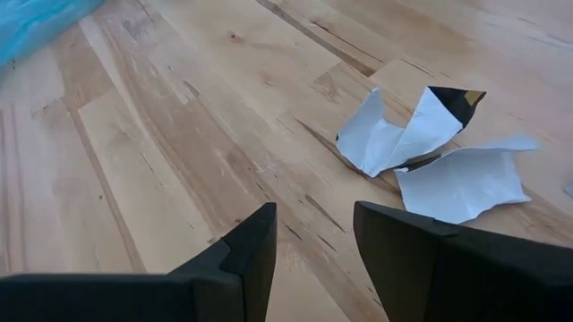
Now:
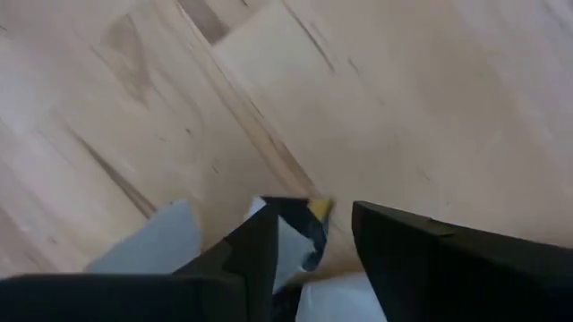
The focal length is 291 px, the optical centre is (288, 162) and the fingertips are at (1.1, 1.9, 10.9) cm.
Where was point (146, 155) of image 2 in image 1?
[335, 124]
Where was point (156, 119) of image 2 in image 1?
[341, 108]
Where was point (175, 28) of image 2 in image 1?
[349, 73]
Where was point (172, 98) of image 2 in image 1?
[348, 98]
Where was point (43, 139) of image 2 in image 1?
[280, 124]
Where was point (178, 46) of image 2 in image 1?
[351, 79]
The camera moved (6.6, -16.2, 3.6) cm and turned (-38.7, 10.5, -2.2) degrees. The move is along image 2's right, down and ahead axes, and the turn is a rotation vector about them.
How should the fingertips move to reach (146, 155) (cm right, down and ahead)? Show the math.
Same point in image 1: (335, 124)
Lens distortion: small
With the camera's turn undone = (335, 124) rotated by (38.7, -10.5, 2.2) degrees = (294, -136)
Parallax in y = -136 - 155 = -291 px
Pixels from centre = -136 - 162 = -298 px
Depth = (focal length · move down - pixels from centre · move ahead) / parallax = (291 · (-16.2) - (-298) · 3.6) / (-291) = (-4714.2 - (-1072.8)) / (-291) = -3641.4 / (-291) = 12.5 cm
Right of the camera = (x - centre x) · depth / focal length = (146 - 288) · 12.5 / 291 = -6.1 cm
Down from the camera = (y - centre y) · depth / focal length = (155 - 162) · 12.5 / 291 = -0.3 cm
From the fingertips = (right, down, depth) - fingertips = (-6.1, -0.3, 12.5) - (1.1, 1.9, 10.9) = (-7.2, -2.2, 1.6) cm
If I closed now, would that point be between the fingertips? no
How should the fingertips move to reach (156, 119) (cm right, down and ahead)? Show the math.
Same point in image 1: (341, 108)
Lens distortion: small
With the camera's turn undone = (341, 108) rotated by (38.7, -10.5, 2.2) degrees = (305, -168)
Parallax in y = -168 - 119 = -287 px
Pixels from centre = -168 - 162 = -330 px
Depth = (focal length · move down - pixels from centre · move ahead) / parallax = (291 · (-16.2) - (-330) · 3.6) / (-287) = (-4714.2 - (-1188)) / (-287) = -3526.2 / (-287) = 12.3 cm
Right of the camera = (x - centre x) · depth / focal length = (156 - 288) · 12.3 / 291 = -5.6 cm
Down from the camera = (y - centre y) · depth / focal length = (119 - 162) · 12.3 / 291 = -1.8 cm
From the fingertips = (right, down, depth) - fingertips = (-5.6, -1.8, 12.3) - (1.1, 1.9, 10.9) = (-6.7, -3.7, 1.4) cm
If I closed now, would that point be between the fingertips? no
